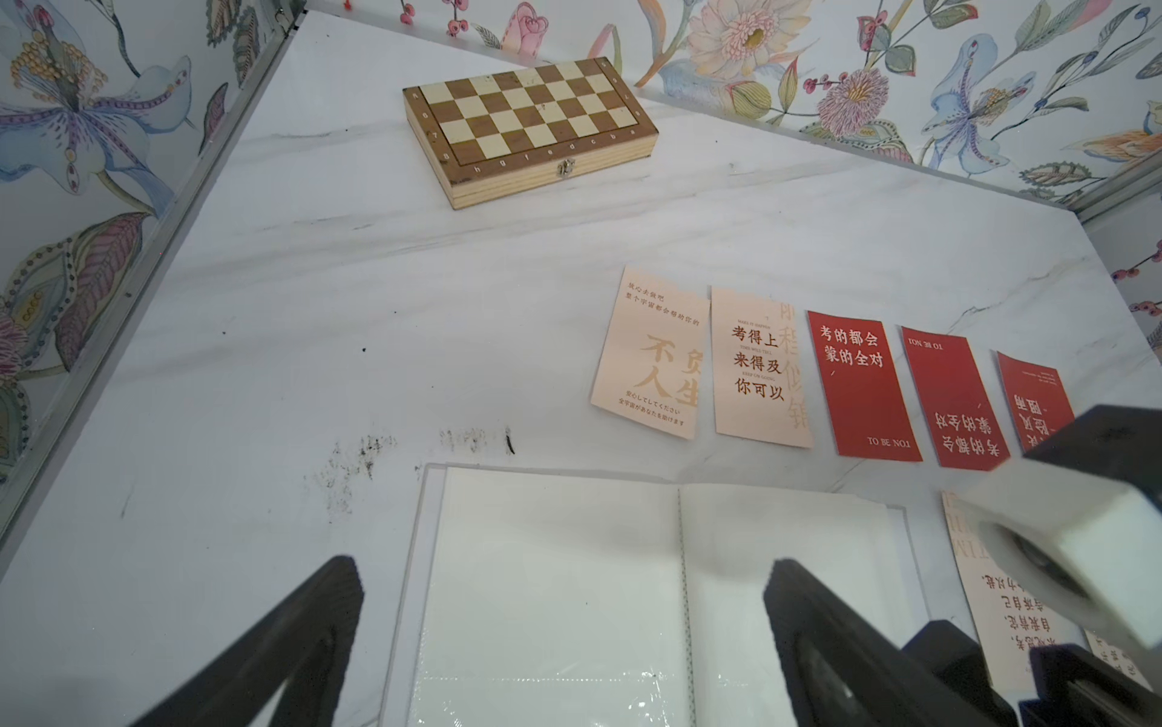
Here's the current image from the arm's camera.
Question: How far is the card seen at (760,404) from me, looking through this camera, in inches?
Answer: 14.7 inches.

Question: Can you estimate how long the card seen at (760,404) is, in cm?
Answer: 14.1 centimetres.

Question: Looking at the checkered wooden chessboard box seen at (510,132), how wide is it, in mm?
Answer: 127 millimetres.

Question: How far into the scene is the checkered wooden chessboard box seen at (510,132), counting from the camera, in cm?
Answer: 39.7 centimetres.

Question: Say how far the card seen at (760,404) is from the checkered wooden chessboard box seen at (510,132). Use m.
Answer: 0.340 metres.

